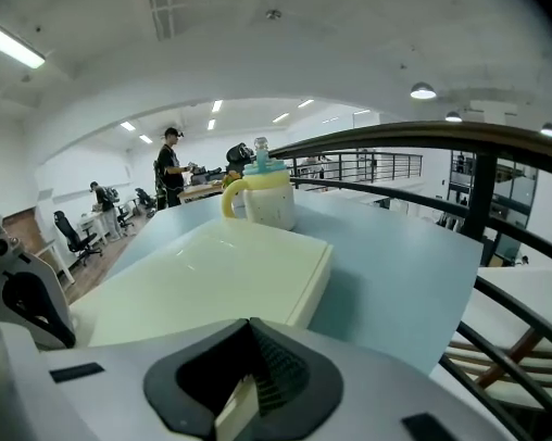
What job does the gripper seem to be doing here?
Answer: Gripping a pale, flat object
Does point 129,106 fall at a range of less than 130 cm from the camera? (Y/N)
Answer: N
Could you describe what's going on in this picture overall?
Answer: A wide-angle view from a gripper shows a pale, flat block-shaped object on a light blue-grey tabletop, with a yellow-handled mug behind it. Beyond the table is a bright, white-walled workspace where a couple of people in dark tops stand near desks and office chairs. A dark railing runs along the right side.
how far apart point 129,106 and point 154,225
Give it in centimetres.
Answer: 270.3 cm
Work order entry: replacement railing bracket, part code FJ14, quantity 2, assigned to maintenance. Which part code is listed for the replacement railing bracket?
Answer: The part code listed for the railing bracket is FJ14.
Distance of point 231,248 relative to the point @ 220,275? Give it in centimetres.
Answer: 5.2 cm
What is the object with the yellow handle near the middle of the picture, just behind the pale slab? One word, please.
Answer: Mug
